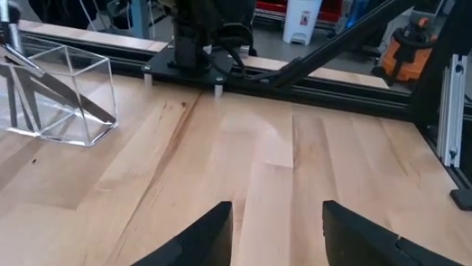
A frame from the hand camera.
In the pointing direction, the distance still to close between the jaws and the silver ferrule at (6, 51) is 17 cm.
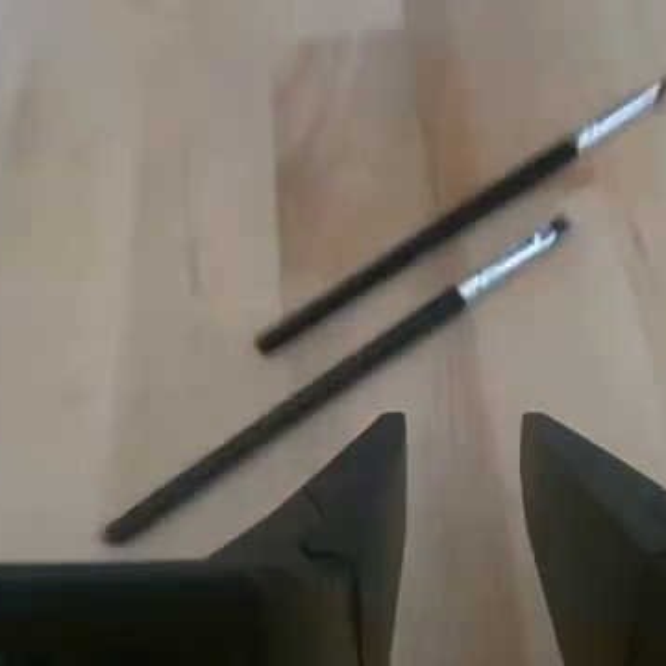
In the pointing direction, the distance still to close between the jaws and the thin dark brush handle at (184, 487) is 3 cm.
